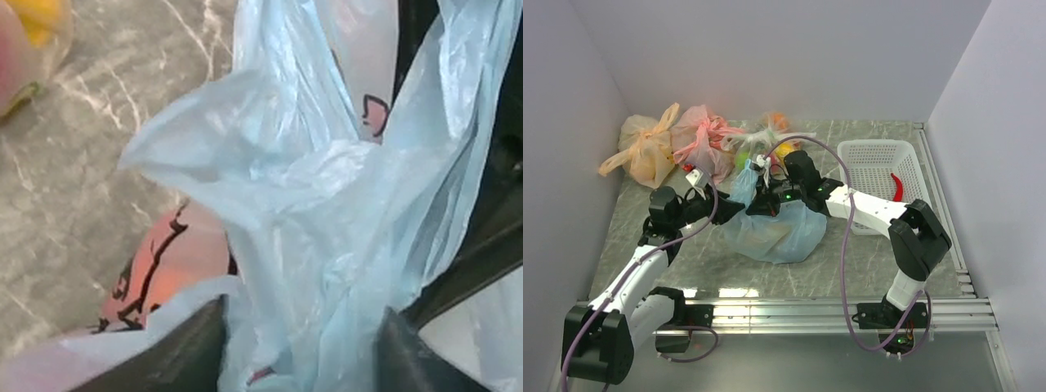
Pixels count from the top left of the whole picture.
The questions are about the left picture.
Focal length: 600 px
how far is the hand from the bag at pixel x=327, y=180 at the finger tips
36 mm.

